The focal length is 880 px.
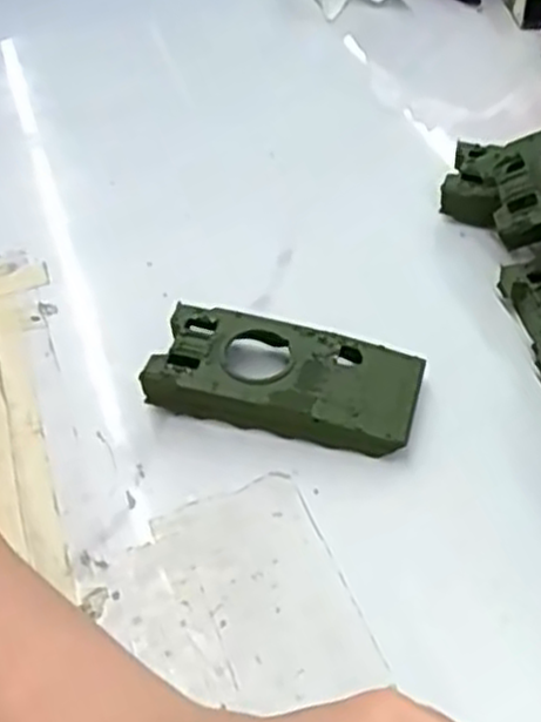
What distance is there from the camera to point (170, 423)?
35.6 centimetres

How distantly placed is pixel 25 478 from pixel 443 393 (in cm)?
16.5

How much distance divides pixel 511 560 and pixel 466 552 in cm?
1.5

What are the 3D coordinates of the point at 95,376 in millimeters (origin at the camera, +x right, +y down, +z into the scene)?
(-73, 6, 373)

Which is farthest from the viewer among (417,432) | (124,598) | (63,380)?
(63,380)

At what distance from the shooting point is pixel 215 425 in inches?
13.81

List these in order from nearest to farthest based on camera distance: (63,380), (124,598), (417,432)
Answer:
(124,598)
(417,432)
(63,380)

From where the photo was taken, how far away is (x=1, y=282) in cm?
41.3

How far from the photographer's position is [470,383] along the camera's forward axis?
356 mm

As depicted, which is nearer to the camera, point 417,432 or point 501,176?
point 417,432

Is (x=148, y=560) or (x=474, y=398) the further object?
(x=474, y=398)

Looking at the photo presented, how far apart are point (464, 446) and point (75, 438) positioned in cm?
15.2

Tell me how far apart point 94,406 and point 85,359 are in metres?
0.029

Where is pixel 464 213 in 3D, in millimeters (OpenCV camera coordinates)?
(95, -72, 424)

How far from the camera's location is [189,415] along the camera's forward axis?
352 millimetres

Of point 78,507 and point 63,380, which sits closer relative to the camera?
point 78,507

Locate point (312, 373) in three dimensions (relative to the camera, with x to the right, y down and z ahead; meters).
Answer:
(0.017, 0.005, 0.345)

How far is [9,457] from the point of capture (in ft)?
1.126

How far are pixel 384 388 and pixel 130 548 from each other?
0.112 meters

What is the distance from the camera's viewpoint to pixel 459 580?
30.1 cm

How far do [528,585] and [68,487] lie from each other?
0.556 ft

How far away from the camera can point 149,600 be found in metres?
0.302

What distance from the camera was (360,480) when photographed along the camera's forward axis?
33.1 cm
